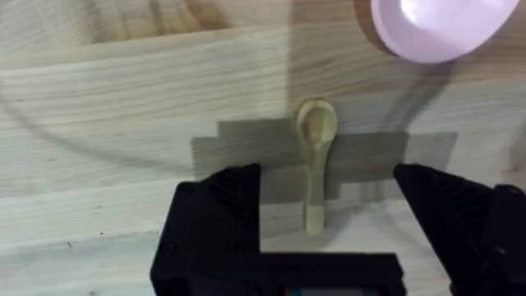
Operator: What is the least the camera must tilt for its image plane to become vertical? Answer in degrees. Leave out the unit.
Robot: 61
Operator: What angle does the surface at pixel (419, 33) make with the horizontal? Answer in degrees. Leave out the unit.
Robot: 14
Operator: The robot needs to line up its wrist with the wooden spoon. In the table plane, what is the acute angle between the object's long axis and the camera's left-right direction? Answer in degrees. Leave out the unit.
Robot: 89
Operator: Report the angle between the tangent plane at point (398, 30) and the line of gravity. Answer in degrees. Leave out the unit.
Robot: 59
